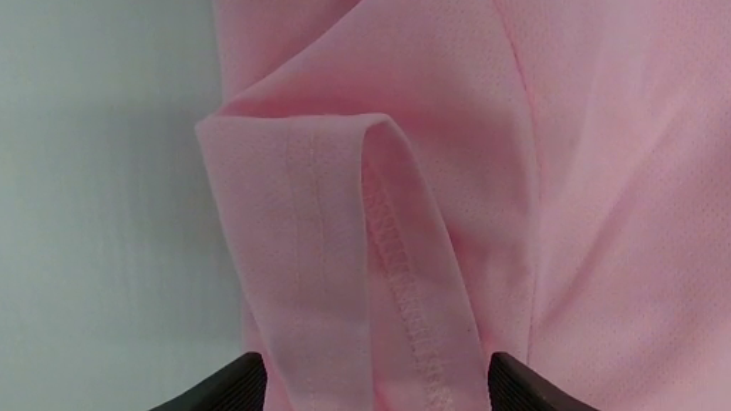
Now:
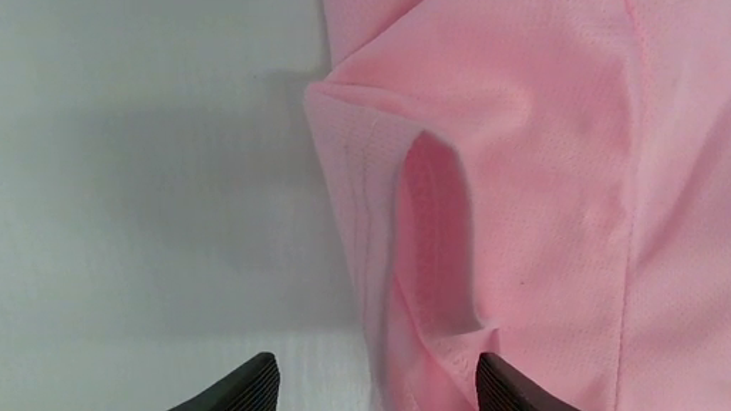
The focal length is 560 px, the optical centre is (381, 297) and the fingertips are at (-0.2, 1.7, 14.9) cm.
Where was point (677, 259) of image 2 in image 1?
[581, 321]
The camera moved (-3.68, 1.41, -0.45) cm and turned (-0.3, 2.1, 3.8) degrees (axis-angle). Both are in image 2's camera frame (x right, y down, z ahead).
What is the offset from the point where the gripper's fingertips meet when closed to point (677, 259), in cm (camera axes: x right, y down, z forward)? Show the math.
In image 1: (581, 321)
Lens distortion: small
Without the rotation = (581, 321) rotated by (0.3, -2.1, -3.8) degrees = (559, 305)
Parallax in x = 559 − 677 = -118 px
Pixels from centre = 559 − 381 = 178 px
Depth = (focal length × move right − pixels from centre × move ahead) / parallax = (560 × (-3.68) − 178 × (-0.45)) / (-118) = (-2060.8 − (-80.1)) / (-118) = -1980.7 / (-118) = 16.8 cm
Right of the camera = (x − centre x) × depth / focal length = (677 − 381) × 16.8 / 560 = 8.9 cm
Down from the camera = (y − centre y) × depth / focal length = (259 − 297) × 16.8 / 560 = -1.1 cm
From the fingertips = (right, down, depth) − fingertips = (8.9, -1.1, 16.8) − (-0.2, 1.7, 14.9) = (9.1, -2.8, 1.9) cm
Between the fingers? no
